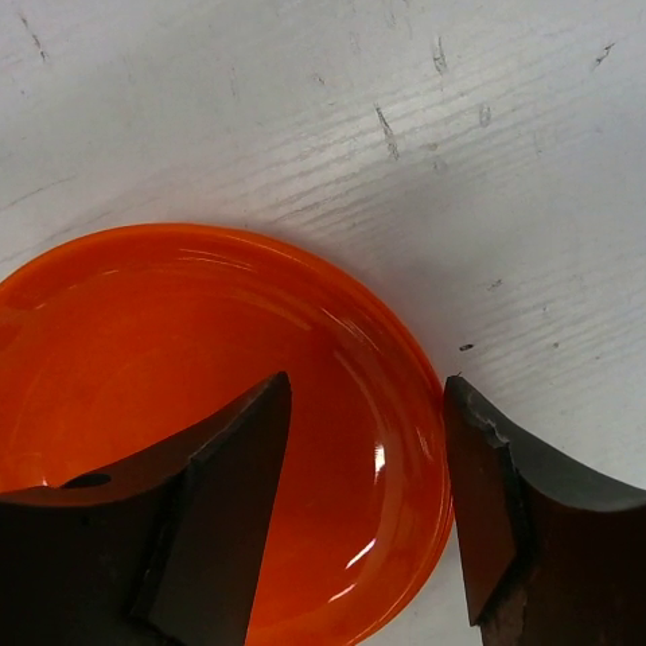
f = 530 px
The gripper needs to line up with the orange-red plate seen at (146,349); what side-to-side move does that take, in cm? left by 7
